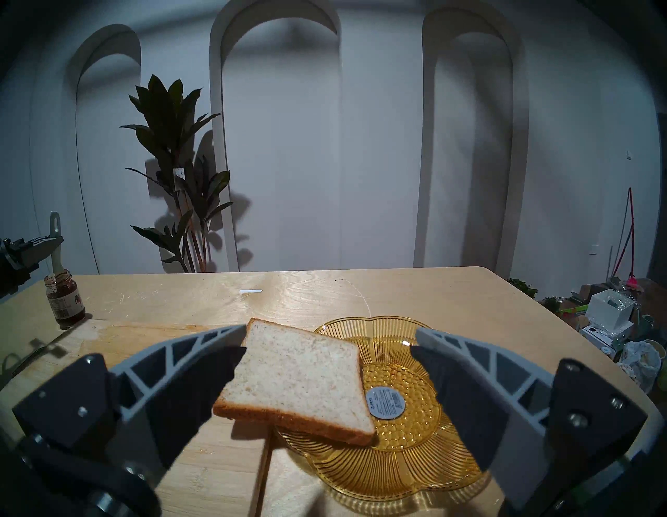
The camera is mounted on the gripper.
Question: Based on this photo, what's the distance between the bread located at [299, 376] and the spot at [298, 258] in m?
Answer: In the real scene, the bread located at [299, 376] and the spot at [298, 258] are separated by 1.72 metres, point to point.

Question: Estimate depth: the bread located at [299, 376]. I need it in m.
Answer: In camera coordinates, the bread located at [299, 376] has a depth of 0.23 metres.

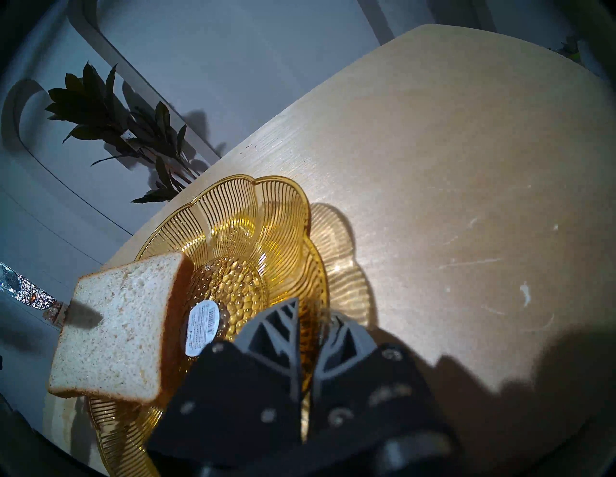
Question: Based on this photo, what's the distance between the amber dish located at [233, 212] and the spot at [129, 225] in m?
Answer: In the real scene, the amber dish located at [233, 212] and the spot at [129, 225] are separated by 2.51 metres, point to point.

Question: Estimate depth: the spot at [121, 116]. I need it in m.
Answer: In camera coordinates, the spot at [121, 116] has a depth of 1.23 metres.

